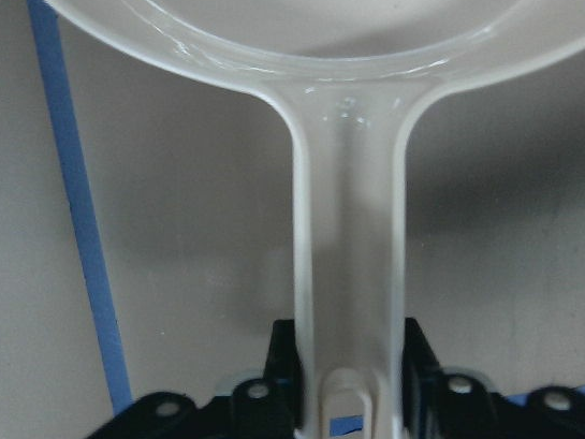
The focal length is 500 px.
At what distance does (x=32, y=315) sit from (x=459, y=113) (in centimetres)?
20.7

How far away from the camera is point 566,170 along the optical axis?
22.1cm

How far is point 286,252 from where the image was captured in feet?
0.736

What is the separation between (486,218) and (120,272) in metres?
0.165

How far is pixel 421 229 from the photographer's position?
8.84 inches

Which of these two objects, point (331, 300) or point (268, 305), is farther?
point (268, 305)

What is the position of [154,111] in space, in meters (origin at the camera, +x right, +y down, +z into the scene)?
(-0.057, -0.044, 0.208)

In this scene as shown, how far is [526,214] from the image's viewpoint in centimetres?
22.5

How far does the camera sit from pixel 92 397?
0.236m

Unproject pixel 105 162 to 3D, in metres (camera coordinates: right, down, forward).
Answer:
(-0.078, -0.024, 0.212)

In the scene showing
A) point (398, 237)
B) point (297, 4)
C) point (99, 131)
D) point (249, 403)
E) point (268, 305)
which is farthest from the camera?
point (268, 305)

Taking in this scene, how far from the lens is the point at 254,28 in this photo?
18.9cm

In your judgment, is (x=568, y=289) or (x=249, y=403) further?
(x=568, y=289)

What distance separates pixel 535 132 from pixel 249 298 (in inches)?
5.78

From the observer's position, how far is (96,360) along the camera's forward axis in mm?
232

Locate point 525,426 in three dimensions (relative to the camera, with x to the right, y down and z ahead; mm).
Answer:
(48, 42, 101)

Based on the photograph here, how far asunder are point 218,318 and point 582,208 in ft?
0.572

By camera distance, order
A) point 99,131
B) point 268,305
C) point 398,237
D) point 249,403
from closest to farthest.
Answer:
point 249,403, point 398,237, point 99,131, point 268,305

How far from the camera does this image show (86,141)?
0.688ft

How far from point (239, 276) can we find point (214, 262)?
13 mm

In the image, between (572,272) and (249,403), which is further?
(572,272)

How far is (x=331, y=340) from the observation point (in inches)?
6.07
